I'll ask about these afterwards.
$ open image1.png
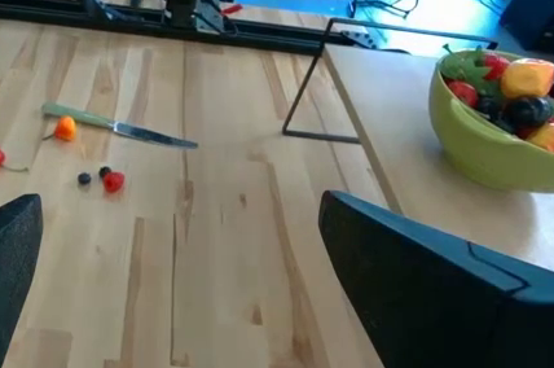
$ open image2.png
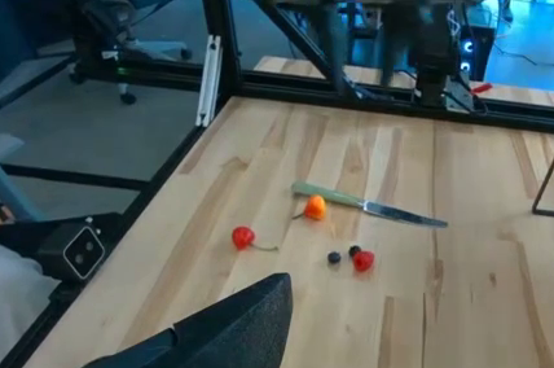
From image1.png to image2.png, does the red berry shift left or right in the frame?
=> Right
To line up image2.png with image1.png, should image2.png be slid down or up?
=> Up
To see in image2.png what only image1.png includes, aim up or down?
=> Down
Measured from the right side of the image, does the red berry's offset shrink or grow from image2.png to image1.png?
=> Grow
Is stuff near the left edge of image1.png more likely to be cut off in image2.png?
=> No
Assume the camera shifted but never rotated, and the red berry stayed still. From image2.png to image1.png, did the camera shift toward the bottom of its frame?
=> Yes
